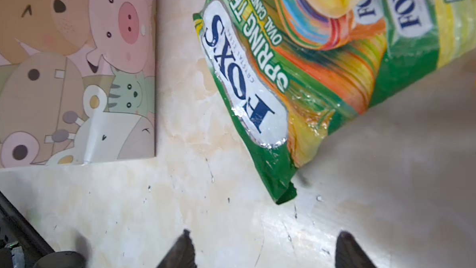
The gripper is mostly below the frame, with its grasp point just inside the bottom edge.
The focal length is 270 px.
(1) The green snack packet located at 326,33: nearer than 12 cm to the end effector's fingertips?
(A) No
(B) Yes
Solution: B
(2) How far sideways, vertically and forward or back is the paper bag located at 14,11 from the tool tip?
(A) 13.7 cm to the right, 5.8 cm up, 9.4 cm forward
(B) 13.7 cm to the left, 5.8 cm up, 9.4 cm forward
(C) 13.7 cm to the right, 5.8 cm down, 9.4 cm forward
(D) 13.7 cm to the left, 5.8 cm down, 9.4 cm forward
Solution: B
